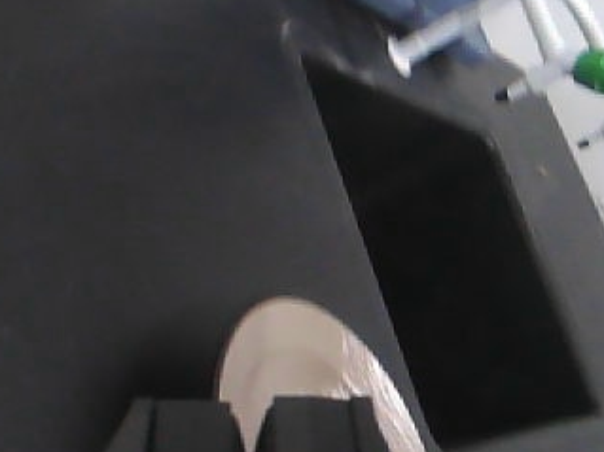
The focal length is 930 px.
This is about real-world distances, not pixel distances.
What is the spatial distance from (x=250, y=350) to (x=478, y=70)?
35.57 inches

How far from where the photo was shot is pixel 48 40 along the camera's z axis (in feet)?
1.913

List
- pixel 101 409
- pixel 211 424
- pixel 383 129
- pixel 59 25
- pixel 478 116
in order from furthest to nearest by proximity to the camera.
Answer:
pixel 478 116 > pixel 383 129 > pixel 59 25 > pixel 101 409 > pixel 211 424

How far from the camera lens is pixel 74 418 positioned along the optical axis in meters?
0.455

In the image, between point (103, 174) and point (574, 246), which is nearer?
point (103, 174)

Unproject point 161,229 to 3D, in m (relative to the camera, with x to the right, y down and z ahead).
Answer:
(-0.089, 0.002, 0.587)

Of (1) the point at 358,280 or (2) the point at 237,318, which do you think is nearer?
(2) the point at 237,318

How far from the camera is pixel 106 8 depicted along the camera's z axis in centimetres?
65.9

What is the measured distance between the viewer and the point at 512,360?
116.1 centimetres

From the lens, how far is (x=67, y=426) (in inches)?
17.68

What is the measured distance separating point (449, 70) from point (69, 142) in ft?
2.495

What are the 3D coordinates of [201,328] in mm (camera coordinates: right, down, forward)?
(-61, 62, 569)

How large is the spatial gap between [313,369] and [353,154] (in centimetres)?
55.9

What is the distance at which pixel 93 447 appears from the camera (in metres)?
0.456

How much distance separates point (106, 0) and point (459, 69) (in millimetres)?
693

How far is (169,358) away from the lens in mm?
533

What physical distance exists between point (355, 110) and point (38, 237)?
56.2cm

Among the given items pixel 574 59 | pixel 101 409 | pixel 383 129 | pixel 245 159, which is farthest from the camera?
pixel 383 129

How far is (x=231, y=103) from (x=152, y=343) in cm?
27.8

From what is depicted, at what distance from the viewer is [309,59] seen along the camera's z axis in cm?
91.1

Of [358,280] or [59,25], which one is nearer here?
[59,25]

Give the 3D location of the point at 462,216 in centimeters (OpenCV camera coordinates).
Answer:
(20.6, -1.2, 122.3)

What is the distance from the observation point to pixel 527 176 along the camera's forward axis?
1.304 meters
